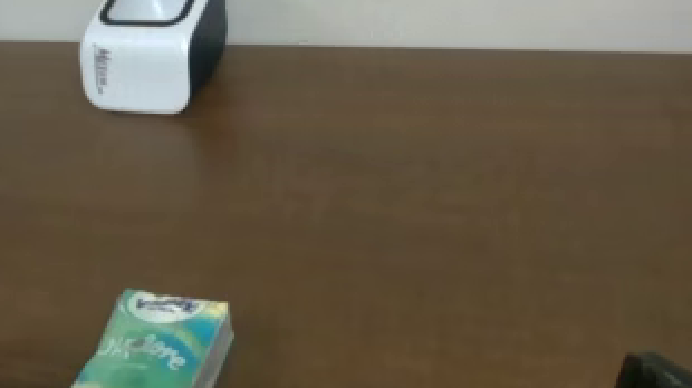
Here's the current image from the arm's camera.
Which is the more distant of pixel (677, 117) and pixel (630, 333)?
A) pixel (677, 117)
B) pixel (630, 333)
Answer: A)
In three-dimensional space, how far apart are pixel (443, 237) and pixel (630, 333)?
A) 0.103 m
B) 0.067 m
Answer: A)
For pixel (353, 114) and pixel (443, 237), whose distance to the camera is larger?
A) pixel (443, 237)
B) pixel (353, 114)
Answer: B)
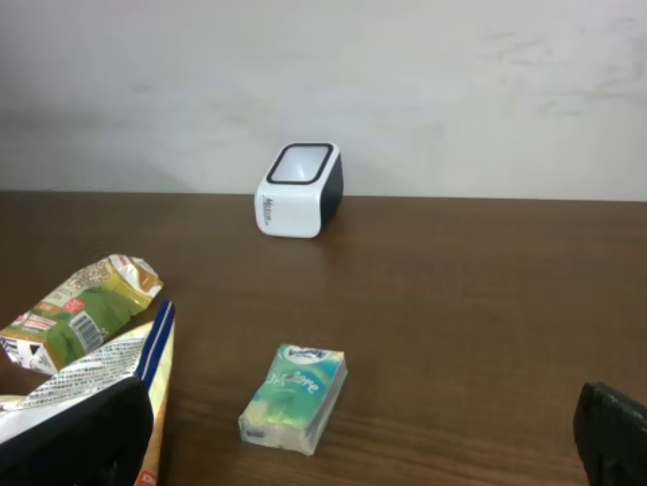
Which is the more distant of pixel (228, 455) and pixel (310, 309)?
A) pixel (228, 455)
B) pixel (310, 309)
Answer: B)
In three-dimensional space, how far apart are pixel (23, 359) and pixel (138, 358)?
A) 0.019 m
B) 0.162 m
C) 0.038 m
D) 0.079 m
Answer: B)
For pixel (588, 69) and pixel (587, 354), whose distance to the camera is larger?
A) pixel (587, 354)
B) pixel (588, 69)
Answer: B)
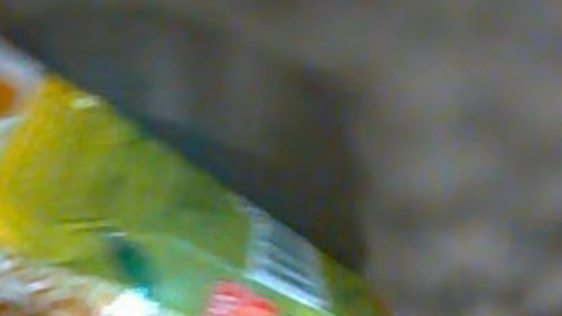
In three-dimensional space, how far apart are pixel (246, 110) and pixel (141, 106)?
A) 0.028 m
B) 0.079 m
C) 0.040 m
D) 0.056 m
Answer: A)
